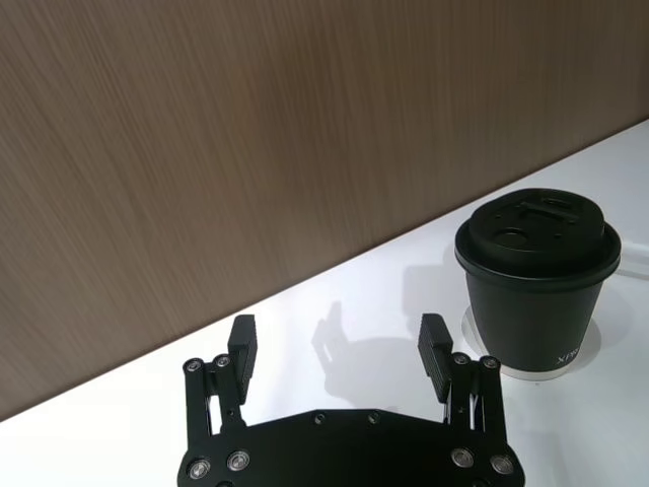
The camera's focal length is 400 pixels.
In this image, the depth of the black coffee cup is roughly 20.6 centimetres.
